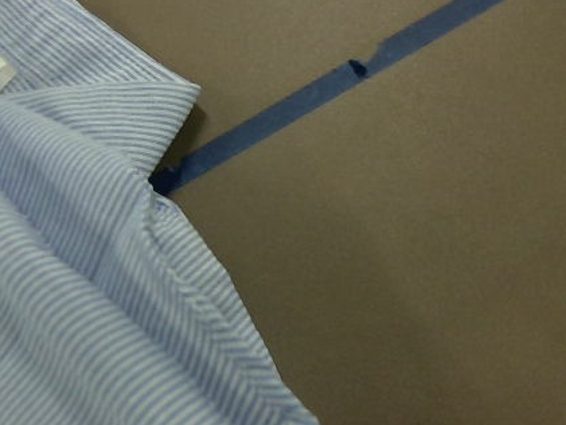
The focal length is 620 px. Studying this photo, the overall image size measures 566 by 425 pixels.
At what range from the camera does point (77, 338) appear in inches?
7.00

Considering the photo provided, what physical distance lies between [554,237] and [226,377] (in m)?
0.101

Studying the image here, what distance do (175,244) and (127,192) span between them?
0.072 feet

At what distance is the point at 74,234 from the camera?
7.63 inches

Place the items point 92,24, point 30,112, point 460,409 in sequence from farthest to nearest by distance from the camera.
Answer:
point 92,24
point 30,112
point 460,409

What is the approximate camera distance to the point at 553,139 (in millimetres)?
190

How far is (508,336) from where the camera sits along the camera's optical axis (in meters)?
0.173

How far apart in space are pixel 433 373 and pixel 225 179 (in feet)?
0.291

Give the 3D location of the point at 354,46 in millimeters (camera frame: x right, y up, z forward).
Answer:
(25, 58, 217)

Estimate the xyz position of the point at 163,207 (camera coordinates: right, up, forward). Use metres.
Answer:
(-0.038, 0.002, 0.197)

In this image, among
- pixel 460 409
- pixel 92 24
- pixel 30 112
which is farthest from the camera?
pixel 92 24

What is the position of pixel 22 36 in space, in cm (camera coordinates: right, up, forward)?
(-10.6, 7.1, 24.7)

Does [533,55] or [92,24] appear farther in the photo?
[92,24]

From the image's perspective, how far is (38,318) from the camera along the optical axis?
0.183 metres

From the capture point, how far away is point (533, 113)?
7.65 inches

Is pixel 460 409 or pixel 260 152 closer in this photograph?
pixel 460 409

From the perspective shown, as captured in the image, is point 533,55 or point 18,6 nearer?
point 533,55

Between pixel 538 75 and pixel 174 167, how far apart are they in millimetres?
123

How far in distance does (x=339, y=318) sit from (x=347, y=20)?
10.6 centimetres

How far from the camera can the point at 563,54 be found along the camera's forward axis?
0.199 meters

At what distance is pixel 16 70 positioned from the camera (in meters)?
0.241

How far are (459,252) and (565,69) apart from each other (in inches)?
2.72

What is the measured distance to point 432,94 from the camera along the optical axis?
204mm
